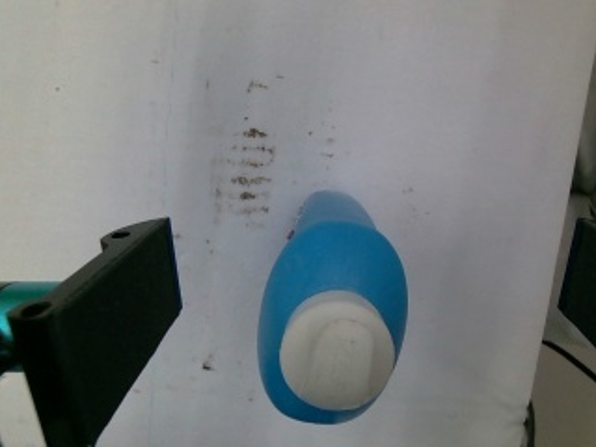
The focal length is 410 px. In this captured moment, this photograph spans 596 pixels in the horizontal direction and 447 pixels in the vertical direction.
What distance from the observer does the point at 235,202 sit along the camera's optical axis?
30.2 centimetres

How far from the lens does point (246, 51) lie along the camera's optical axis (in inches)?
11.39

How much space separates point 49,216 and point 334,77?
0.23 meters

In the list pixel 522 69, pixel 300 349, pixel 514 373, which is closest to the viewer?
pixel 300 349

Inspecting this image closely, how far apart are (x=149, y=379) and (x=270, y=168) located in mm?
187

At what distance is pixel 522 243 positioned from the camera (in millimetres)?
294

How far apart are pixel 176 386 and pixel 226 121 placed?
20.5 centimetres

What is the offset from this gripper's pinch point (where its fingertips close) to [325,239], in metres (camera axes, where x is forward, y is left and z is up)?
(0.028, 0.010, 0.002)

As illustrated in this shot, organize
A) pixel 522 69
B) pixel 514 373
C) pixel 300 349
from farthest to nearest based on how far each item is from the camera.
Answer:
pixel 514 373 → pixel 522 69 → pixel 300 349

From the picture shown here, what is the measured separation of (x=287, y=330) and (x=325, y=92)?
0.704ft

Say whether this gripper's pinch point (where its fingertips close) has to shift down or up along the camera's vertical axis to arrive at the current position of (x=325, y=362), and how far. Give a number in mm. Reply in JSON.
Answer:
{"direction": "down", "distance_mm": 30}

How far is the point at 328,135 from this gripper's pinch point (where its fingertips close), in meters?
0.20

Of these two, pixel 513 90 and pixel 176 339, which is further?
pixel 176 339

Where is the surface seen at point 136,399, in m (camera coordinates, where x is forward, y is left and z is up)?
(0.324, 0.124, -0.137)

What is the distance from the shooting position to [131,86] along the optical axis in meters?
0.30

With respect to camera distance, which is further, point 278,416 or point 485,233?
point 278,416

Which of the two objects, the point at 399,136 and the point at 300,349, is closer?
the point at 300,349

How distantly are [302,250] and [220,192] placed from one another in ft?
0.57

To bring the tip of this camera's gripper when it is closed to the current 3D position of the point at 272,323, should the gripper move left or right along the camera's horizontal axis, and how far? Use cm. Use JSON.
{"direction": "left", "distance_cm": 2.8}

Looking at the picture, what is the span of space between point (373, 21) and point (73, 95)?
219mm

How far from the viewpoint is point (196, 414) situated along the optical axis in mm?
323

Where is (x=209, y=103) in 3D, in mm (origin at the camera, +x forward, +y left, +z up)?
(295, 62, 86)

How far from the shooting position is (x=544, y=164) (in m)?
0.29

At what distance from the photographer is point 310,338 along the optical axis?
0.367 ft

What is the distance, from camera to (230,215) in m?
0.30

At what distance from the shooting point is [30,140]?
30.4 centimetres

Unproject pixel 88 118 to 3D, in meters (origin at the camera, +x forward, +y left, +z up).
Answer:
(0.300, 0.148, 0.075)
